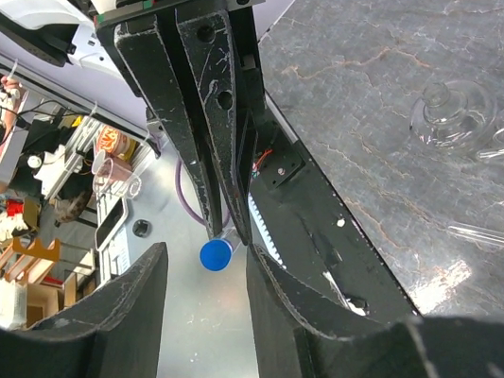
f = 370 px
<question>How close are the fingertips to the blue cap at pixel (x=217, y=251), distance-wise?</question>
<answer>Approximately 0.3 in</answer>
